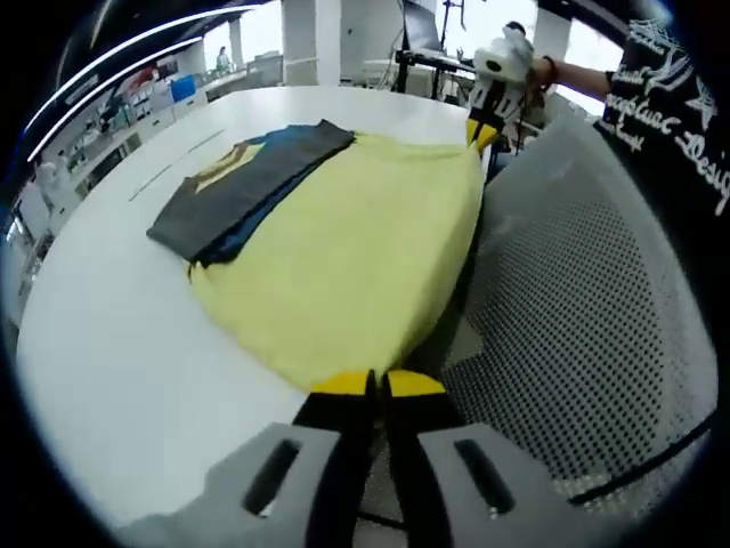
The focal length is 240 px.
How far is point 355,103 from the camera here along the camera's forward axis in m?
0.522

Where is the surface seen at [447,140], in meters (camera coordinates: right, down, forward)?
(0.132, -0.237, 0.385)

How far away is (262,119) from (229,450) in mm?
634

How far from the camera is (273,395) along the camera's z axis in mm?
141

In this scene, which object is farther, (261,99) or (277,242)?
(261,99)

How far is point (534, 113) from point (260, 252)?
1.827m

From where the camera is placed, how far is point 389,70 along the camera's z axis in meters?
1.620

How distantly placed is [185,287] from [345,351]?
0.178 meters

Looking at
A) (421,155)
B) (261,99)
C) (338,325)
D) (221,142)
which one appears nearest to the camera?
(338,325)

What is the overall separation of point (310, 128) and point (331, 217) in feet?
0.813

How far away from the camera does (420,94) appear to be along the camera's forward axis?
2.308 metres

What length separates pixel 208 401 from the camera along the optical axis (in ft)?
0.423

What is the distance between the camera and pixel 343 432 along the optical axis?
0.063m

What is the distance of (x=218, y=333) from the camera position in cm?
16.3

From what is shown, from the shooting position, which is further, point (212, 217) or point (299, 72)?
point (299, 72)

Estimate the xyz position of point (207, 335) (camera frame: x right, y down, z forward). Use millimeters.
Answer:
(-141, 54, 161)

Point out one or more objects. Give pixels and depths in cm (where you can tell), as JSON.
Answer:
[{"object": "yellow garment", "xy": [348, 257], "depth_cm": 19.6}, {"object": "white table", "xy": [103, 331]}]

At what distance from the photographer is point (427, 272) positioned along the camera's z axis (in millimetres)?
157
